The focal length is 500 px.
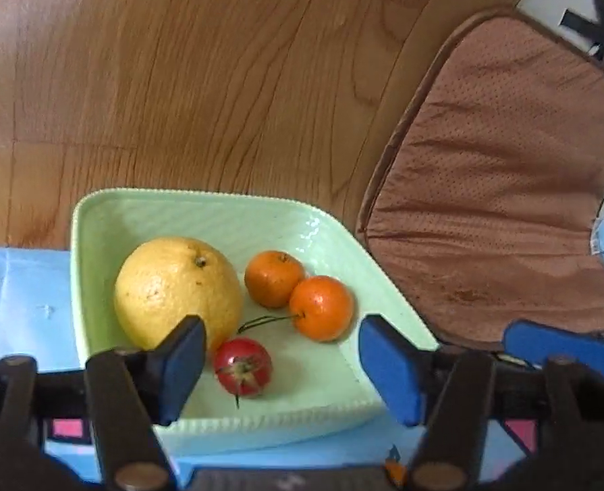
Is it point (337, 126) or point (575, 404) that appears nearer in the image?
point (575, 404)

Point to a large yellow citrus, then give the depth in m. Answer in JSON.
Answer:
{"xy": [177, 293], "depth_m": 0.229}

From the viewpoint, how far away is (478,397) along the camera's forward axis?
84 mm

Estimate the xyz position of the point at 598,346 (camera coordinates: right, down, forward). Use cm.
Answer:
(13.0, 4.6, 19.1)

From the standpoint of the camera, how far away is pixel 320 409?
0.195 m

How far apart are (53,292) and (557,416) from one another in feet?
0.889

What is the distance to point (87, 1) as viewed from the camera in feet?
0.820

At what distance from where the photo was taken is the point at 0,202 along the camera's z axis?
11.83 inches

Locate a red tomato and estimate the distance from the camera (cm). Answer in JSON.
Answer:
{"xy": [244, 367], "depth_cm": 24.4}

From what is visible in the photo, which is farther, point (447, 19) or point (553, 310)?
point (553, 310)

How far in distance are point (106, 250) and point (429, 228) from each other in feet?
0.945

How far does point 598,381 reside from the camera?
0.083 meters

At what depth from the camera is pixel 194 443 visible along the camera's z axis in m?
0.193

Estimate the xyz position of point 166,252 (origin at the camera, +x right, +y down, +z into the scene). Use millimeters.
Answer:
(-66, 4, 238)

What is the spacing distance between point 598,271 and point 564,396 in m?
0.540

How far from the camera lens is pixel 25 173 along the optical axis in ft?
1.009

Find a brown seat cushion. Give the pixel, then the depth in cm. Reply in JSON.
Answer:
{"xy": [507, 178], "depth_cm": 46.4}

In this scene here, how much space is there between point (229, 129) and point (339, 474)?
316 mm

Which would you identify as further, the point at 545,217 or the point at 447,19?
the point at 545,217

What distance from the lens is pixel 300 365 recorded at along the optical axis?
0.287m

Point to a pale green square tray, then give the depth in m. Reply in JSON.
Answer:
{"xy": [332, 239], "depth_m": 0.335}
